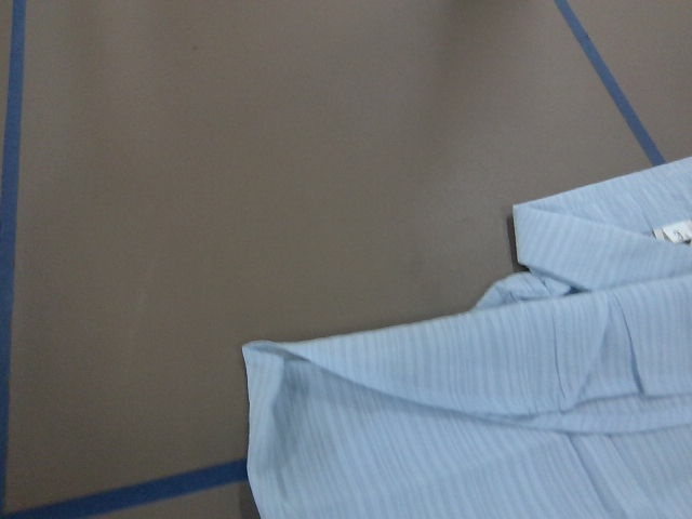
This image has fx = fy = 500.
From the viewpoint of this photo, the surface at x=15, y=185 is 301 millimetres away.
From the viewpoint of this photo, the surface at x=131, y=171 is 308 millimetres away.
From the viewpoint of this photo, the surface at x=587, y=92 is 344 millimetres away.
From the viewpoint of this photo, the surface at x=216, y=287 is 278 millimetres away.
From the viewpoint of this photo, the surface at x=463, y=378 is 258 millimetres away.
